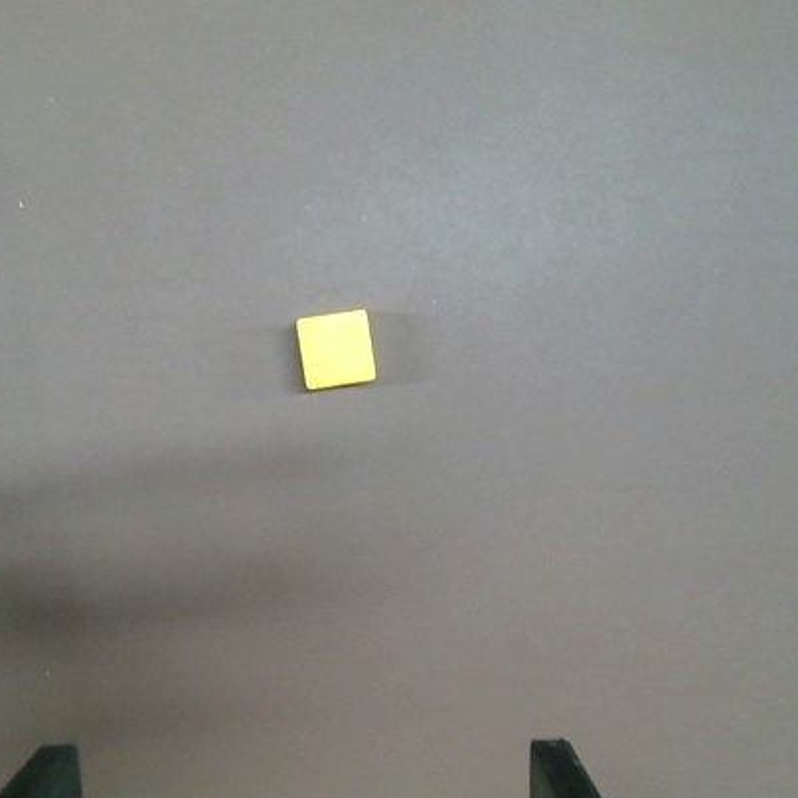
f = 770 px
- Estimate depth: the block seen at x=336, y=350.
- 53.4cm.
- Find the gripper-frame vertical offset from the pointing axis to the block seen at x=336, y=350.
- 10.4cm up.
